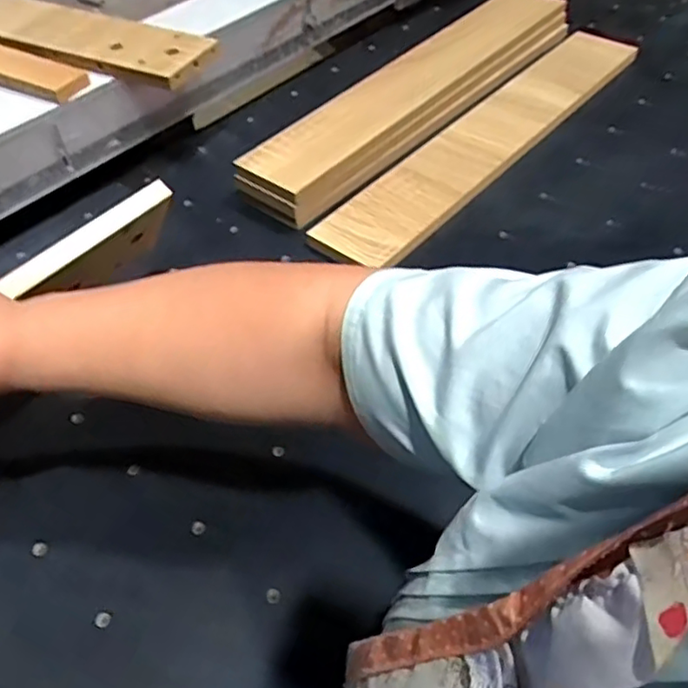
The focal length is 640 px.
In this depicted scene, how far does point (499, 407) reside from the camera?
0.258m

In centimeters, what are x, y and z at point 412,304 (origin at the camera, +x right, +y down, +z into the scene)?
(3.2, -1.9, 30.3)

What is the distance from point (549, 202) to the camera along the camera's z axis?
689mm

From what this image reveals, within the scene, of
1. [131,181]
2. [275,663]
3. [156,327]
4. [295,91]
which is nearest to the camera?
[156,327]

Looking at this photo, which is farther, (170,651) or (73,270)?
(73,270)

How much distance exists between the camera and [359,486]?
0.472m

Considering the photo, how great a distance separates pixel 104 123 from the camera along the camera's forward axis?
2.286 ft

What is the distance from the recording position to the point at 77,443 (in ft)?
1.653

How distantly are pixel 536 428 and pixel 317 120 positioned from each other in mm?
576

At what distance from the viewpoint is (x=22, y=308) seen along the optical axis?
369mm

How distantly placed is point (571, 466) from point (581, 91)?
0.744m

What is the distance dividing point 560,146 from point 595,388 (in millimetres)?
637

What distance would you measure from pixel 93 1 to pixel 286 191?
403 mm

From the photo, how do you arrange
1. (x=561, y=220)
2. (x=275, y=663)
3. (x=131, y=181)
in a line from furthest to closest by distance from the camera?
(x=131, y=181)
(x=561, y=220)
(x=275, y=663)

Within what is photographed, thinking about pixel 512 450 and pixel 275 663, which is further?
pixel 275 663

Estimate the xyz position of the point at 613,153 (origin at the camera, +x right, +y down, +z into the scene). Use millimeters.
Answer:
(315, -223, 754)

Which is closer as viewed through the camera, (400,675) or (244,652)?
(400,675)

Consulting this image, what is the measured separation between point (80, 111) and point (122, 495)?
41.0 cm

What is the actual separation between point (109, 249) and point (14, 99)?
25.7 centimetres

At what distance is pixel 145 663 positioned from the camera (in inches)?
15.81

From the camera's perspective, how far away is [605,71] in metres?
0.862

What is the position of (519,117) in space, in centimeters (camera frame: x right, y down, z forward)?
(21.5, -27.8, 79.2)

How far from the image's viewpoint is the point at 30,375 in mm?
362
